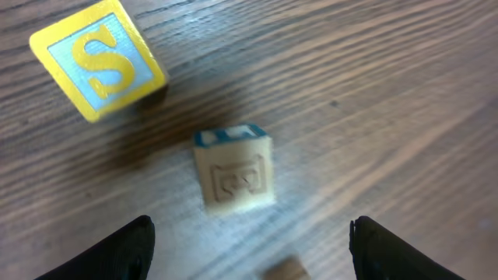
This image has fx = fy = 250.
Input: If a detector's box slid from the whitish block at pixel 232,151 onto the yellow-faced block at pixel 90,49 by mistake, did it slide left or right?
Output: left
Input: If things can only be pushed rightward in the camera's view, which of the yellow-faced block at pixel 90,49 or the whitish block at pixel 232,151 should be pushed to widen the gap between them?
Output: the whitish block
